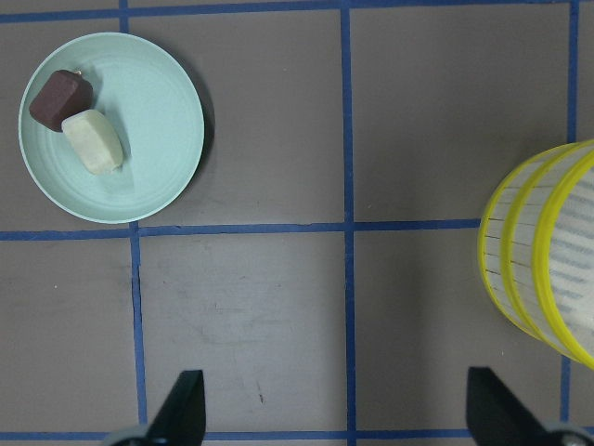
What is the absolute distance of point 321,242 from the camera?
48.0cm

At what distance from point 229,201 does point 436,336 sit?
27.8cm

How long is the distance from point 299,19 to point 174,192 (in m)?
0.230

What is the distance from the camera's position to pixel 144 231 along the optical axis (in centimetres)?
48.5

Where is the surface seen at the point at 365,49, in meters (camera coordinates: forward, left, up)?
(0.466, -0.070, 0.187)

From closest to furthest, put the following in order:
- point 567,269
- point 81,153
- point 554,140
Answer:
point 567,269
point 81,153
point 554,140

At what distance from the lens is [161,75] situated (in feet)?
1.535

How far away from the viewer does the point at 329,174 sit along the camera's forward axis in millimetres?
475

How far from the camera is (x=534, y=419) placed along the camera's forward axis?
114mm

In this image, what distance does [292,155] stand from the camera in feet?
1.559

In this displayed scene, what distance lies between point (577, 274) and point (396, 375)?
215mm

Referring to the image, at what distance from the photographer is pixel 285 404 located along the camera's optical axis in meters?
0.493

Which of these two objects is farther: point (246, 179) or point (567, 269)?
point (246, 179)

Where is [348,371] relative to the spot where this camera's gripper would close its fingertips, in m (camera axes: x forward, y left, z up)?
(0.328, -0.042, -0.111)

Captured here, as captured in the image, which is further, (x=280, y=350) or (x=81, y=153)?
(x=280, y=350)

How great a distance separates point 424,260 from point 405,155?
0.118 metres

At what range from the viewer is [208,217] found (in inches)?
18.97

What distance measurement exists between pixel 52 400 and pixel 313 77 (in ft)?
1.564

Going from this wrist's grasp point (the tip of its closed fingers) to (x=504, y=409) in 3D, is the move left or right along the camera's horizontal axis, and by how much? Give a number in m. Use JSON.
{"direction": "right", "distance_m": 0.045}

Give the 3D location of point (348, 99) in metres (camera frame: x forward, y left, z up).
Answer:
(0.470, -0.052, 0.134)

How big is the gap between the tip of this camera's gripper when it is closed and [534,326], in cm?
30.6

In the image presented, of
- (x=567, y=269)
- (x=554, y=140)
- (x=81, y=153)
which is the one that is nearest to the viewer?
(x=567, y=269)

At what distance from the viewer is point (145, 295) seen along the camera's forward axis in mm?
489

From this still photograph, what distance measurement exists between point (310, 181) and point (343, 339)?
18.2cm

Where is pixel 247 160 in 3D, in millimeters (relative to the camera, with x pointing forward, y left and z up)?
(477, 60, 69)

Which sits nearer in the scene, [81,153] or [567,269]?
[567,269]

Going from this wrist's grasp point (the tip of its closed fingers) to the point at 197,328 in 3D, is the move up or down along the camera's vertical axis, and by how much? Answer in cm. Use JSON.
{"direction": "down", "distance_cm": 6.3}
